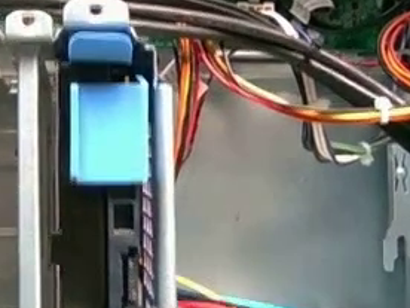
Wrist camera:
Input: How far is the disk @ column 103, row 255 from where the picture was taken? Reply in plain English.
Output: About 15.7 cm.
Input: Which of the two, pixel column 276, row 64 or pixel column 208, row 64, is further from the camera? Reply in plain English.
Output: I'd go with pixel column 276, row 64.
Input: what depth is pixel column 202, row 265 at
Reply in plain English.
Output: Estimated at 32.1 cm.
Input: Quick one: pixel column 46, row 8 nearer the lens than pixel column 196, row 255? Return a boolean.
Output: true
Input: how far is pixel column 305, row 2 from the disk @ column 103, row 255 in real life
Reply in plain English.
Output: About 19.0 cm.
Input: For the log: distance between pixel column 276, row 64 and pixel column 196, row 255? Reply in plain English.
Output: Just about 11.1 cm.
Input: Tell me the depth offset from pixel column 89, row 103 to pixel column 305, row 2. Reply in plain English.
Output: by 14.6 cm
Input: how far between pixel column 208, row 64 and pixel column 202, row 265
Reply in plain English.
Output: They're about 12.4 cm apart.
